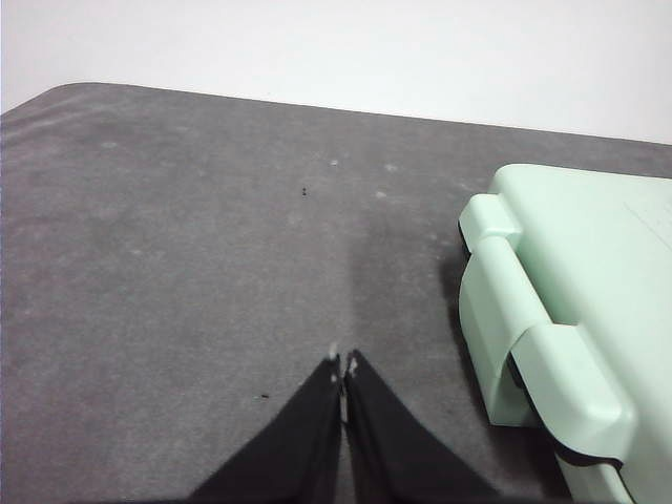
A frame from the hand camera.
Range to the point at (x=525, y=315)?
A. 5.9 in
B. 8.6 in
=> B
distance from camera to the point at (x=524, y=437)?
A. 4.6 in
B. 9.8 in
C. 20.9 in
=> B
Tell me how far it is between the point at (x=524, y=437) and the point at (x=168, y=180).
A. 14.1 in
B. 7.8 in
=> A
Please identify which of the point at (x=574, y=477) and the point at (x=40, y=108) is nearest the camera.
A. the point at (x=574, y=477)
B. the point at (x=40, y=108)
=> A
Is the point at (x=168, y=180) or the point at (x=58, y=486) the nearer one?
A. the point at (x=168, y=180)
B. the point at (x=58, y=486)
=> B
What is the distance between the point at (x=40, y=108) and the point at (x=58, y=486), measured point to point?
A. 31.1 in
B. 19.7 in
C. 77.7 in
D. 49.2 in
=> B
